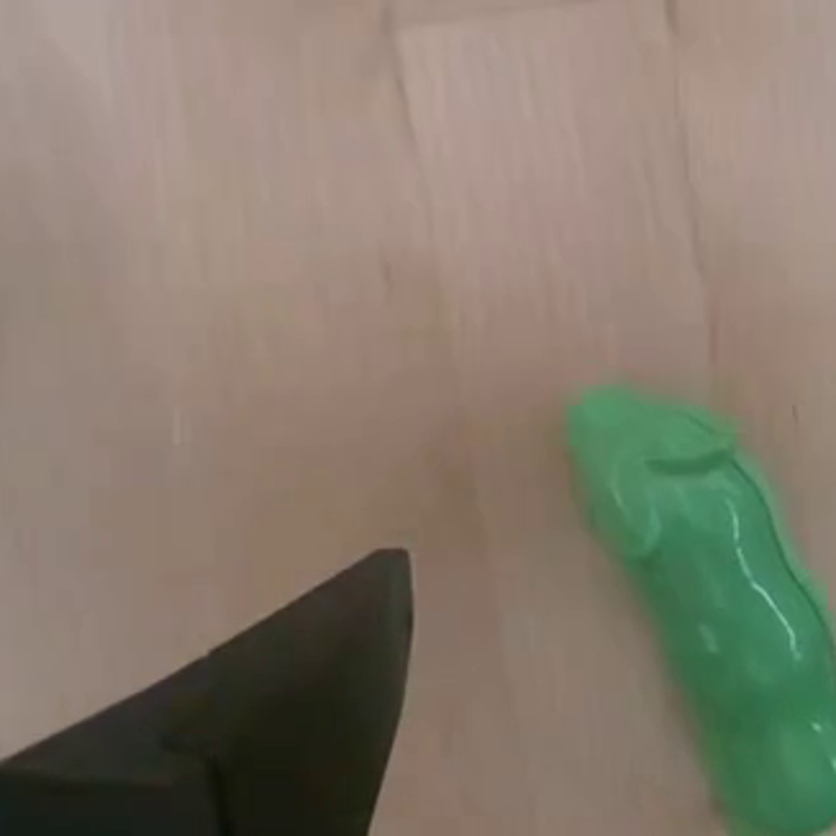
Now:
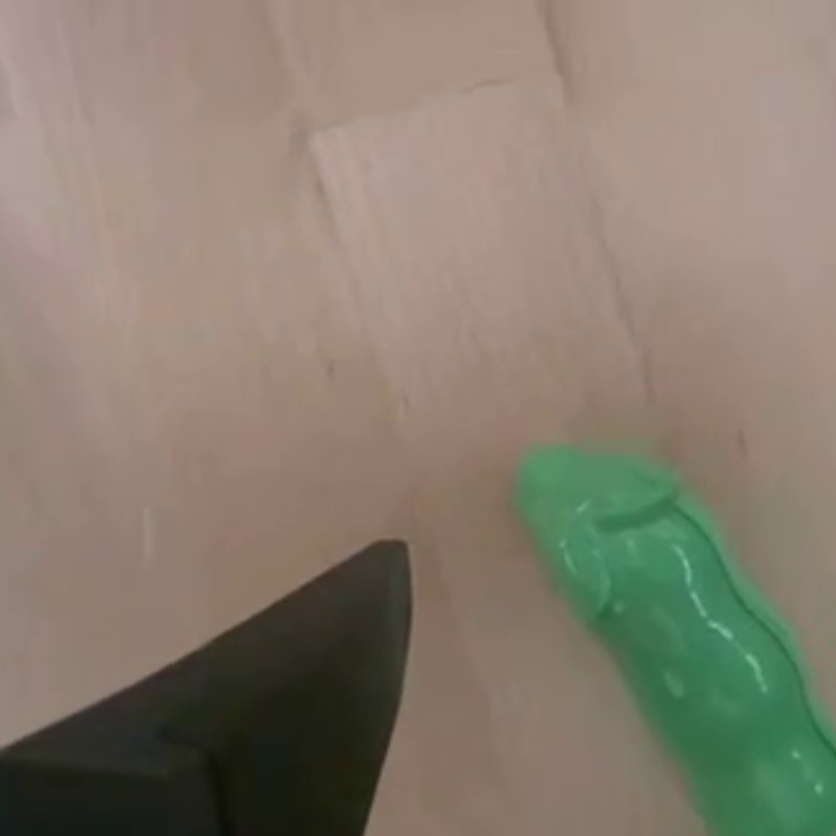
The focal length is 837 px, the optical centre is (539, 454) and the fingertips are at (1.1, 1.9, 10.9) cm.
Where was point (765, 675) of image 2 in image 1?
[799, 643]
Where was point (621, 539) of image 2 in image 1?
[672, 486]
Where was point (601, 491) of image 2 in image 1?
[657, 433]
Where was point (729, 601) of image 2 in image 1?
[775, 563]
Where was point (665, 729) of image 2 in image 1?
[690, 685]
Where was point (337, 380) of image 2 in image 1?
[394, 289]
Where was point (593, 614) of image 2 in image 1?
[634, 558]
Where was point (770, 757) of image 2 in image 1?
[792, 726]
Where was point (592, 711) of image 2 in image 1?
[609, 661]
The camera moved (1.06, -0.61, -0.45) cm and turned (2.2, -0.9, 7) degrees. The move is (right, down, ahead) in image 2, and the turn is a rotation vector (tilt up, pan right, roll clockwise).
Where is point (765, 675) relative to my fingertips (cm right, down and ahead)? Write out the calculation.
Same point in image 1: (799, 643)
Lens distortion: small
Corrected for the turn = (799, 643) rotated by (-2.2, 0.9, -7) degrees = (839, 644)
Parallax in x = 839 - 765 = 74 px
Pixels from centre = 839 - 539 = 300 px
Depth = (focal length * move right - pixels from centre * move ahead) / parallax = (837 * 1.06 - 300 * (-0.45)) / 74 = (887.22 - (-135)) / 74 = 1022.22 / 74 = 13.8 cm
Right of the camera = (x - centre x) * depth / focal length = (765 - 539) * 13.8 / 837 = 3.7 cm
Down from the camera = (y - centre y) * depth / focal length = (675 - 454) * 13.8 / 837 = 3.6 cm
From the fingertips = (right, down, depth) - fingertips = (3.7, 3.6, 13.8) - (1.1, 1.9, 10.9) = (2.6, 1.7, 2.9) cm
Between the fingers? no
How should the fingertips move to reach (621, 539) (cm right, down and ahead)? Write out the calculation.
Same point in image 1: (672, 486)
Lens distortion: small
Corrected for the turn = (672, 486) rotated by (-2.2, 0.9, -7) degrees = (691, 501)
Parallax in x = 691 - 621 = 70 px
Pixels from centre = 691 - 539 = 152 px
Depth = (focal length * move right - pixels from centre * move ahead) / parallax = (837 * 1.06 - 152 * (-0.45)) / 70 = (887.22 - (-68.4)) / 70 = 955.62 / 70 = 13.7 cm
Right of the camera = (x - centre x) * depth / focal length = (621 - 539) * 13.7 / 837 = 1.3 cm
Down from the camera = (y - centre y) * depth / focal length = (539 - 454) * 13.7 / 837 = 1.4 cm
From the fingertips = (right, down, depth) - fingertips = (1.3, 1.4, 13.7) - (1.1, 1.9, 10.9) = (0.2, -0.5, 2.8) cm
Between the fingers? no
